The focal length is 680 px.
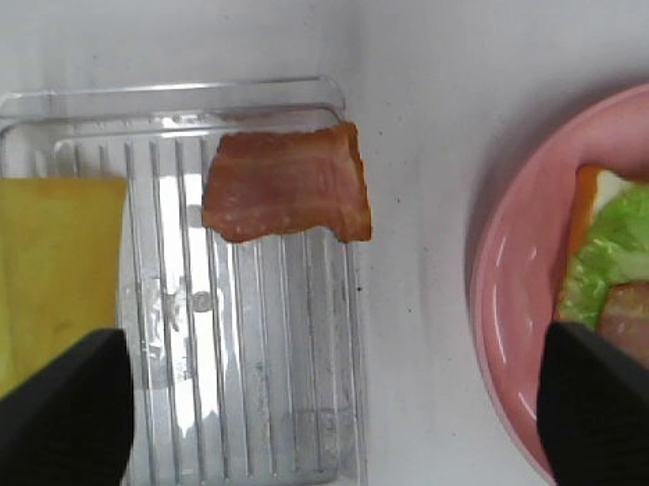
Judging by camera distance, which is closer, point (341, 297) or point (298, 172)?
point (298, 172)

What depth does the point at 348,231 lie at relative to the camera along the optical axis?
0.25 m

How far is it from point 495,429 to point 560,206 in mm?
113

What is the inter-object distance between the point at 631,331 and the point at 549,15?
5.89 inches

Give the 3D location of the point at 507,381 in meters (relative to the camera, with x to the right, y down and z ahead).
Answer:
(0.086, 0.064, 0.327)

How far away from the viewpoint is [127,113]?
30.9 cm

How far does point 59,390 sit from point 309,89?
23.8 centimetres

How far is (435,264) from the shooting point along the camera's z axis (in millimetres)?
329

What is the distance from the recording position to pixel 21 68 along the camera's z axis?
303 millimetres

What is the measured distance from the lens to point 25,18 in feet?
0.99

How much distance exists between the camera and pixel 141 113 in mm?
309

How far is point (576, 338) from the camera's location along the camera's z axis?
0.364 feet

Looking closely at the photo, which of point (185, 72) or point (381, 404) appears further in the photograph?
point (381, 404)

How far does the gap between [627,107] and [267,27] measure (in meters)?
0.17

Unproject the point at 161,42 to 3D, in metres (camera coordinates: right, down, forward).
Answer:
(-0.074, -0.091, 0.307)

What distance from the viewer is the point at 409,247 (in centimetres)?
32.7

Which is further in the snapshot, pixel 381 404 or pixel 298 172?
pixel 381 404

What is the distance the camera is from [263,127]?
313 mm

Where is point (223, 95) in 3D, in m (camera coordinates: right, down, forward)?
(-0.047, -0.068, 0.311)

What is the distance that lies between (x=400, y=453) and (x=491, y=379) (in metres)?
0.06

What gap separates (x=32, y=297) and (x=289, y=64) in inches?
5.80
